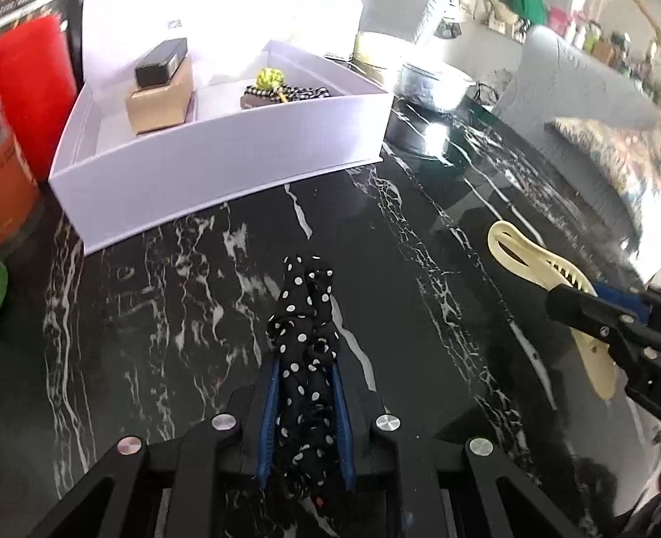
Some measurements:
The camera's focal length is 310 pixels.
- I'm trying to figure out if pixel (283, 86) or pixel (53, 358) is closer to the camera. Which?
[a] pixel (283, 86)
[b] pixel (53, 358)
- b
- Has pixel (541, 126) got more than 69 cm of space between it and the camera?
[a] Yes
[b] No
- b
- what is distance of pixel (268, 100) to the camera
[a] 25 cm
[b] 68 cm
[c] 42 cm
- a
